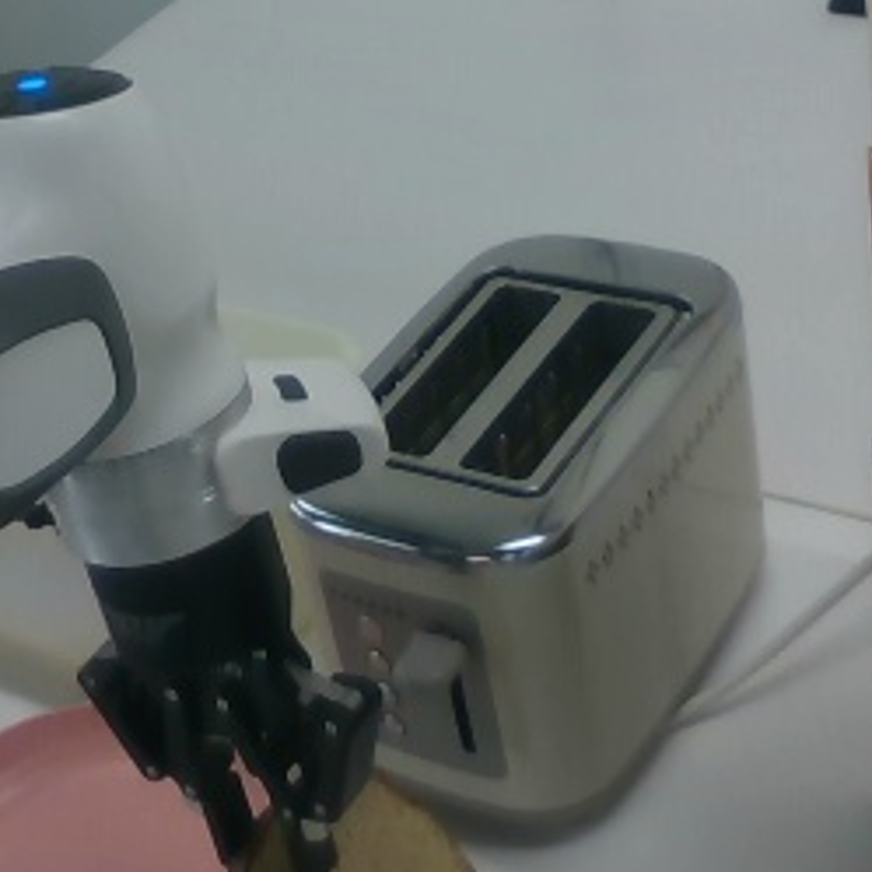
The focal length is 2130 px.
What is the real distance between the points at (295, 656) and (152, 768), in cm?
10.1
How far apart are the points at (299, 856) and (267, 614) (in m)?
0.120
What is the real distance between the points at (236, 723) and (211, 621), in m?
0.055
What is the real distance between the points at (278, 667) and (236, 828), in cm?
11.6
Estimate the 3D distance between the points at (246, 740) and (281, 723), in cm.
1.6
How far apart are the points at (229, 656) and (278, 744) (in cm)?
6.9
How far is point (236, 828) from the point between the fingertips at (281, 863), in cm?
2.4
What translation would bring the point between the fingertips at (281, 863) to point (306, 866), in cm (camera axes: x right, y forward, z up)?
0.9, -2.8, 0.5
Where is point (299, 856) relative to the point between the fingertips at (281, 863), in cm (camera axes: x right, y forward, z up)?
0.6, -2.9, 1.0
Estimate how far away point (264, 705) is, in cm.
82.6
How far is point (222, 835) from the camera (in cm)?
89.0
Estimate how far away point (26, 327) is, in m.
0.685
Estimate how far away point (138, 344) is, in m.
0.738
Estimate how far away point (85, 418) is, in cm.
70.5
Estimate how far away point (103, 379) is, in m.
0.710
